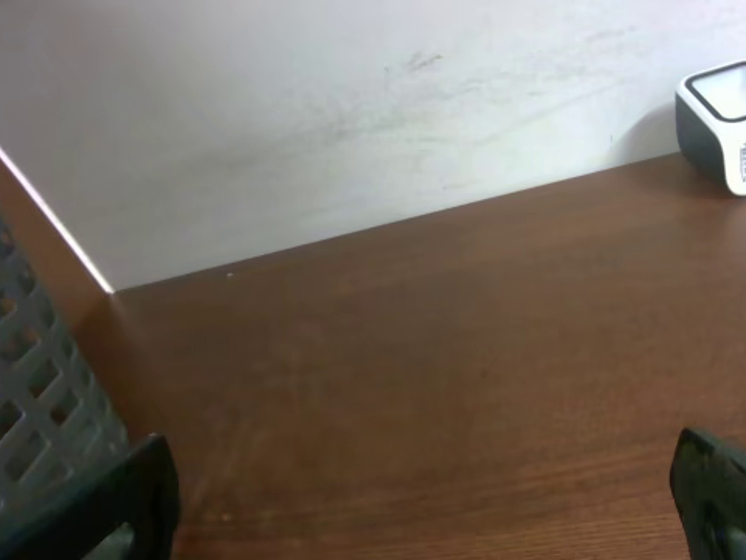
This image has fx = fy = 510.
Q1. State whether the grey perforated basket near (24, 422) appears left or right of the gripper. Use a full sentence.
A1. Compared with the jaws, the grey perforated basket near (24, 422) is off to the left.

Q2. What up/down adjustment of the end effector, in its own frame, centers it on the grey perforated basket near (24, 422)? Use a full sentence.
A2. The up/down move of the end effector in its own frame that lines it up with the grey perforated basket near (24, 422) is 11.3 cm down.

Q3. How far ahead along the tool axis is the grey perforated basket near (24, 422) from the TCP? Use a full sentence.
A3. The forward distance from the fingertips along the gripper's axis to the grey perforated basket near (24, 422) is 13.5 cm.

